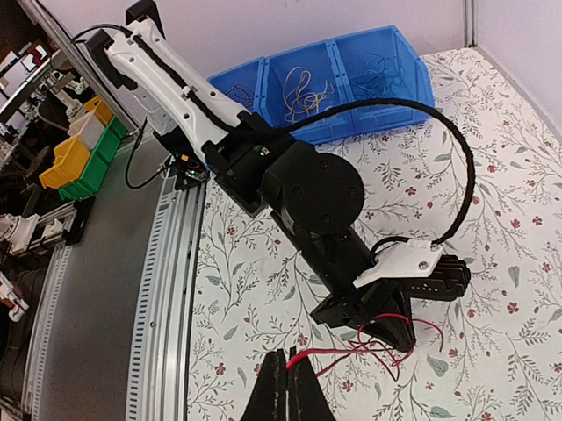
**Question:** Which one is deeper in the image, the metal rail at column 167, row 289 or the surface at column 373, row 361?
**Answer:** the metal rail at column 167, row 289

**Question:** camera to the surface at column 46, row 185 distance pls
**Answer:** 0.727 m

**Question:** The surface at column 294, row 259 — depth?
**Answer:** 0.446 m

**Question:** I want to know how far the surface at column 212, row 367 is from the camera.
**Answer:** 0.393 m

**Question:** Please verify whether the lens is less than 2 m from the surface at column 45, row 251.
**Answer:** yes

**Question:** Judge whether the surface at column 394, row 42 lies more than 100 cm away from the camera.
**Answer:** no

